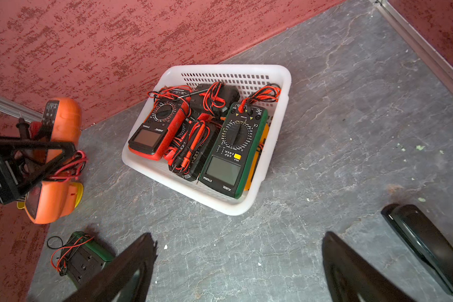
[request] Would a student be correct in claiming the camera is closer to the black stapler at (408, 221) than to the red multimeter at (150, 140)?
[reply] yes
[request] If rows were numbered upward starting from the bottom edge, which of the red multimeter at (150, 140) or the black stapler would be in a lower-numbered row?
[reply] the black stapler
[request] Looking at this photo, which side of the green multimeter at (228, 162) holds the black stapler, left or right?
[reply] right
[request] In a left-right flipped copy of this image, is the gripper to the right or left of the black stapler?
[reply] right
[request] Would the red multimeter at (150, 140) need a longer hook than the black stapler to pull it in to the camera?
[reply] yes
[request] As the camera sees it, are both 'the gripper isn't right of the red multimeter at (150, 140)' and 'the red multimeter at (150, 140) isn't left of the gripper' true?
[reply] no
